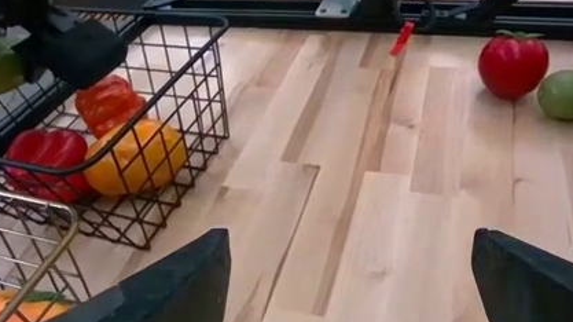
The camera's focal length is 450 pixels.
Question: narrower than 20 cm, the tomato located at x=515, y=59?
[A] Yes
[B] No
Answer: A

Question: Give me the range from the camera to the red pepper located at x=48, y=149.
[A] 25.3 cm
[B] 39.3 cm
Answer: B

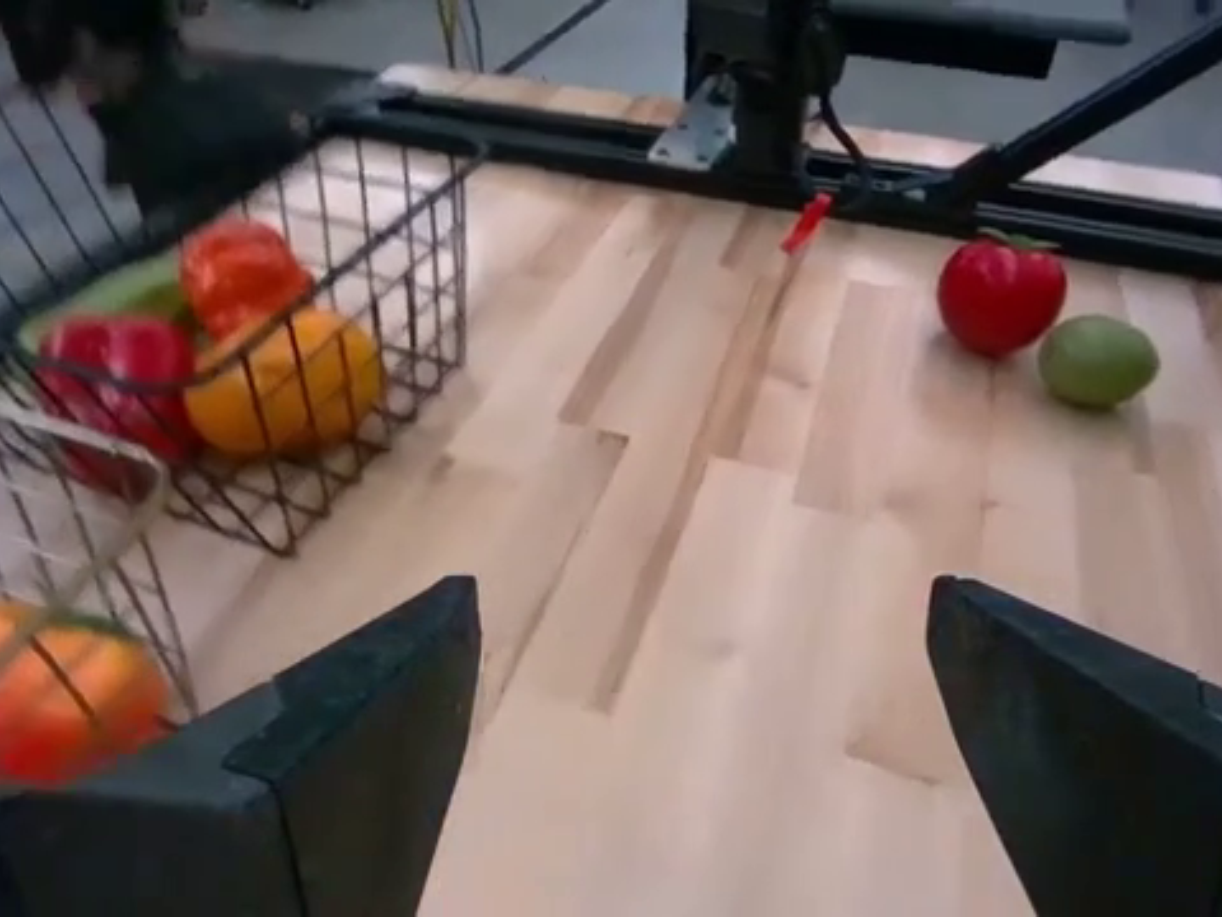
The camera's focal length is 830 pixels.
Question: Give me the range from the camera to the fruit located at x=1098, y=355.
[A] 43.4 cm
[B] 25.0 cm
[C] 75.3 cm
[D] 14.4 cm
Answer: A

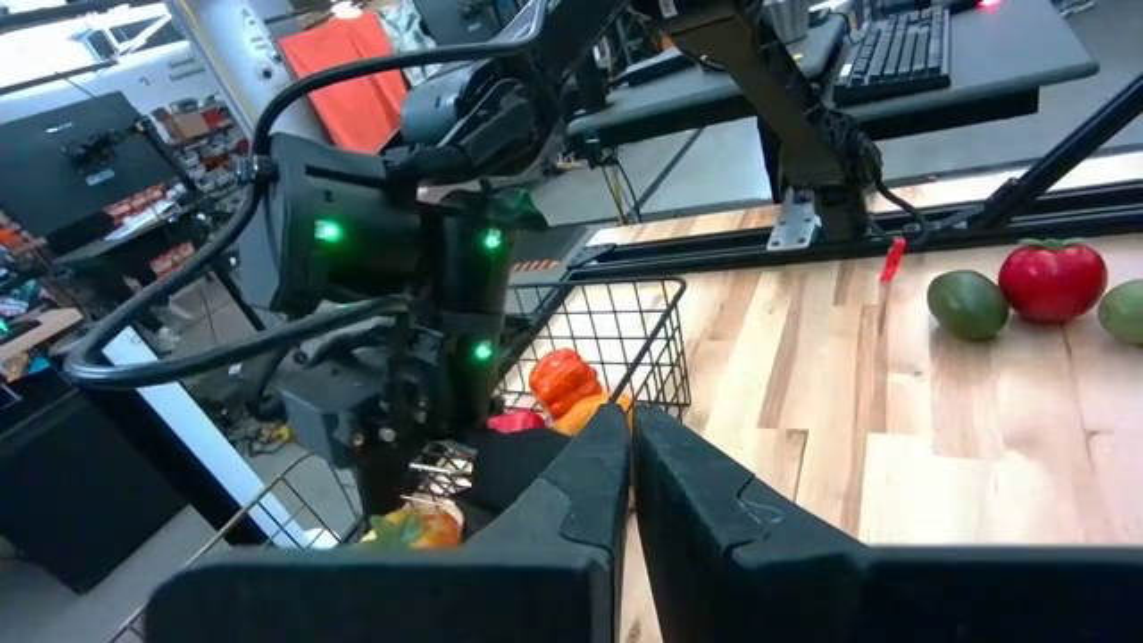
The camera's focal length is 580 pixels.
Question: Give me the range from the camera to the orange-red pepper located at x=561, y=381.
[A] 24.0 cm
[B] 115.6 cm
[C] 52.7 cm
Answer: C

